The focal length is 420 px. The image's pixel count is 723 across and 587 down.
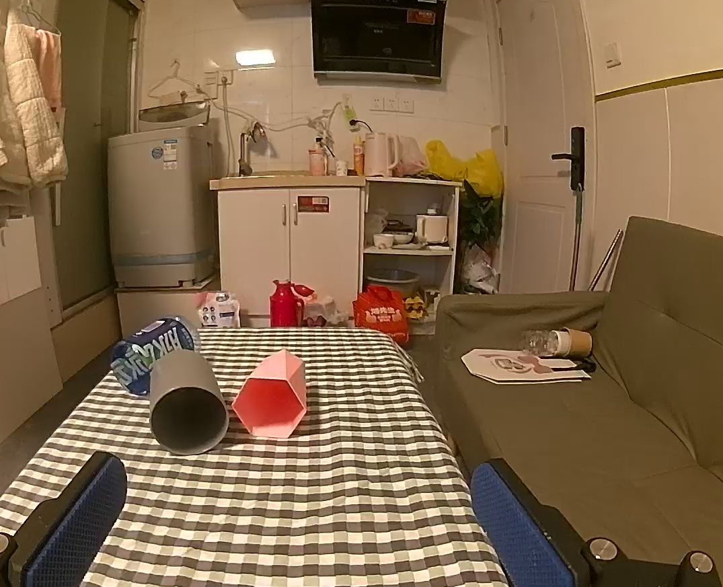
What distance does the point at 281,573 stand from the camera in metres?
0.21

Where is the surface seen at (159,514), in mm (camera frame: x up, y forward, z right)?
(-163, 249, -147)

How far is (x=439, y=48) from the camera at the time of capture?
2.03m

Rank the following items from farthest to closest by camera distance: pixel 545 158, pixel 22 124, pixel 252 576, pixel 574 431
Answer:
pixel 545 158 > pixel 22 124 > pixel 574 431 > pixel 252 576

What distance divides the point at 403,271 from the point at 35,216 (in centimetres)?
178.9

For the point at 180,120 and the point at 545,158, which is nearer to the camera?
the point at 545,158

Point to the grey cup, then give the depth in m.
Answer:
(188, 407), 0.377 m

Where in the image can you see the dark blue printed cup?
[150, 353]

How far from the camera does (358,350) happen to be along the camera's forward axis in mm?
588

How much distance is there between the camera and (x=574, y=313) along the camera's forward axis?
1148 mm

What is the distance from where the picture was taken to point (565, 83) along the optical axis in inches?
56.42

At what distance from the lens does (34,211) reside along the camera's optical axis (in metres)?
1.20

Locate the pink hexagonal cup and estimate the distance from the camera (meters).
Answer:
(271,397), 0.370 meters

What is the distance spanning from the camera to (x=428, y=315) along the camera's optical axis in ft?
7.25

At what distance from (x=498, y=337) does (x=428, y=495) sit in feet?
3.02

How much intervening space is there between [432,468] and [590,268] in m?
1.34

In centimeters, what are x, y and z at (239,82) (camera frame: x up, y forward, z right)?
(125.2, 212.7, -65.9)

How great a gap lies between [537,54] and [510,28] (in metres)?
0.39

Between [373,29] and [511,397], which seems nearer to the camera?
[511,397]

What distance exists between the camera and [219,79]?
6.924ft
